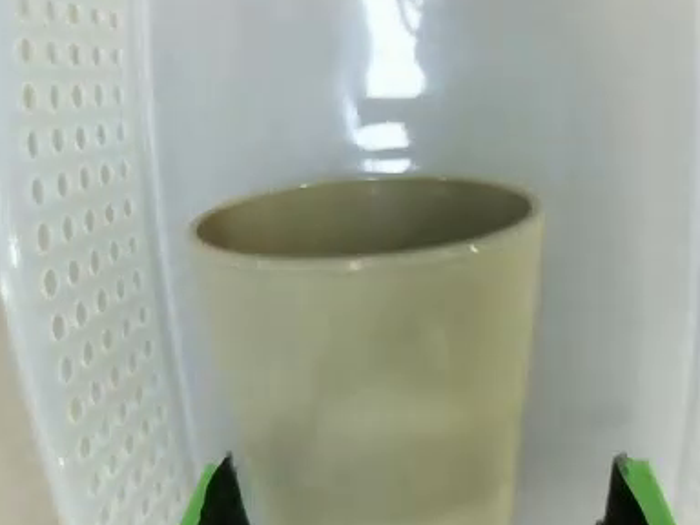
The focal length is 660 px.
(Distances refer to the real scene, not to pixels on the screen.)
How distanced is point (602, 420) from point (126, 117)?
0.200 metres

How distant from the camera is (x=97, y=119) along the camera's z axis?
0.620ft

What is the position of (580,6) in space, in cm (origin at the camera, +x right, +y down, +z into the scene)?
(8.0, -9.2, 21.4)

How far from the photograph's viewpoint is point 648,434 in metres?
0.228

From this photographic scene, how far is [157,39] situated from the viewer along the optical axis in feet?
0.717

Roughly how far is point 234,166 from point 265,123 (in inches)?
0.74

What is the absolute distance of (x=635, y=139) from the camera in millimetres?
218

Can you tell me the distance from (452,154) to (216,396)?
0.125 metres

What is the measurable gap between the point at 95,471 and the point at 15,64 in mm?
117

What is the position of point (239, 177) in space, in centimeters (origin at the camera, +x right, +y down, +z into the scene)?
(-3.9, -3.0, 23.1)

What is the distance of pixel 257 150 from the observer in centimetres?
23.0

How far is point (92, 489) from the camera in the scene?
0.590ft

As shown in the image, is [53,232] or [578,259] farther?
[578,259]

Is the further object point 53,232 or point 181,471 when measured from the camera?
point 181,471

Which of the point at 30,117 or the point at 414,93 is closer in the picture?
the point at 30,117

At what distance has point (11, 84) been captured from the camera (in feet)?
0.480

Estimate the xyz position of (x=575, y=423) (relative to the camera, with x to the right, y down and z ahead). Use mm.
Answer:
(83, 60, 231)

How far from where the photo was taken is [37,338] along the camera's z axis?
0.160 meters

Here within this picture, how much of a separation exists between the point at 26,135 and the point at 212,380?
12.1 cm

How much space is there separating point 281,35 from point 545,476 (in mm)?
189

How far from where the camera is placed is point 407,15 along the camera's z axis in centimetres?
22.2
